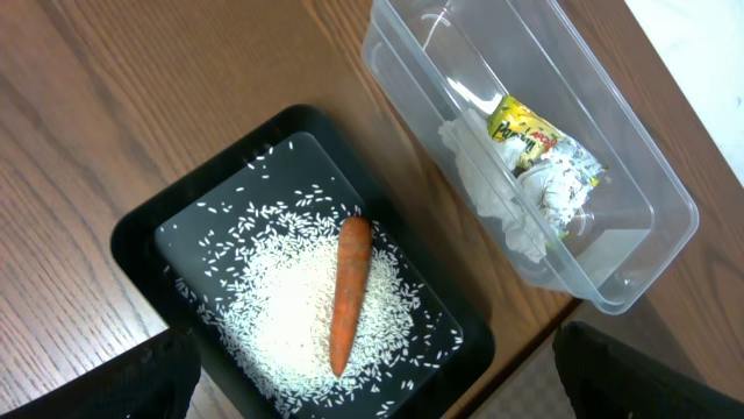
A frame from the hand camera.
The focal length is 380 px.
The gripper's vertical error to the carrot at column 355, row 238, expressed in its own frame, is 8.5cm down.
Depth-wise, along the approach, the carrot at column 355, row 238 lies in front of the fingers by 19.8cm.
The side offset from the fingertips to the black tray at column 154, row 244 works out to 17.4cm to the left.
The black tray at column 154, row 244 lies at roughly 29.7cm from the camera.
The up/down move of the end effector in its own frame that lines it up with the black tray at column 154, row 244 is 8.3cm down.
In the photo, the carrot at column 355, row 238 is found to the left of the gripper.
